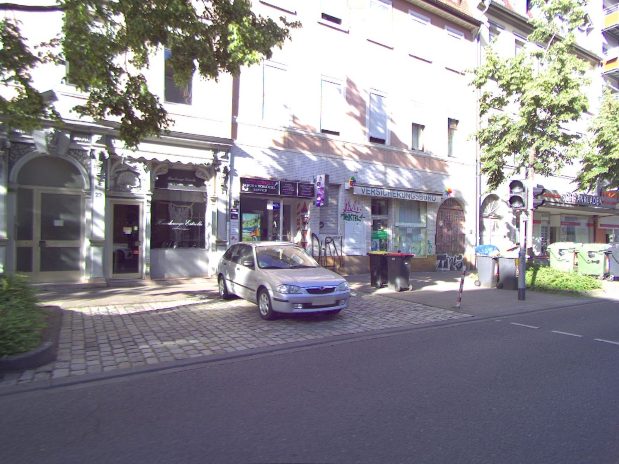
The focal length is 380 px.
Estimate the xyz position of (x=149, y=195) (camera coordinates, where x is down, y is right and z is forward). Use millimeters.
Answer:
(-1123, -5137, 12069)

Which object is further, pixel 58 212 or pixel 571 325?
pixel 58 212

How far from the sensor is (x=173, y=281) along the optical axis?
1142cm

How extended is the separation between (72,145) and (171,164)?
2.69 m

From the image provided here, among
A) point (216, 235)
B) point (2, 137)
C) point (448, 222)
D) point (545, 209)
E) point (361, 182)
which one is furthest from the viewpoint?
point (545, 209)

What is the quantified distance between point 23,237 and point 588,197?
27720 millimetres

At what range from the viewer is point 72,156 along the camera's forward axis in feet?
33.5

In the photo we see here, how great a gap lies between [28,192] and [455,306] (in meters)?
11.2

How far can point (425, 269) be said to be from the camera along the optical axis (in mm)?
17583

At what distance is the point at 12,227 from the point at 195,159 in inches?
201

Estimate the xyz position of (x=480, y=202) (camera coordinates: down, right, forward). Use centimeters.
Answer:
(-166, 991, 2257)

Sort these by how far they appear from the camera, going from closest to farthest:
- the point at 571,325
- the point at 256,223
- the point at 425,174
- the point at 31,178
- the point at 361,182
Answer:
the point at 571,325 → the point at 31,178 → the point at 256,223 → the point at 361,182 → the point at 425,174

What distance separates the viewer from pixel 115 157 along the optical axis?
426 inches

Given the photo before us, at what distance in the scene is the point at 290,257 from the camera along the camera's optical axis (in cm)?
926

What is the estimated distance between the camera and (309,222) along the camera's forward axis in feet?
47.0

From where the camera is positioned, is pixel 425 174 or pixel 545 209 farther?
pixel 545 209

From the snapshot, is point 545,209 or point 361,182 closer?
point 361,182

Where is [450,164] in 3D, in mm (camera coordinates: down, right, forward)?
(-3129, 6781, 18677)

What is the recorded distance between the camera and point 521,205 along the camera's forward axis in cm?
998

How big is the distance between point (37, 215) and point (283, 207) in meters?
8.55

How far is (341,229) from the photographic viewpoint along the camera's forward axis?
15092mm

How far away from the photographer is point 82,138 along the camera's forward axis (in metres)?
10.3

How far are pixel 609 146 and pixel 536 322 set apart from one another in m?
15.9
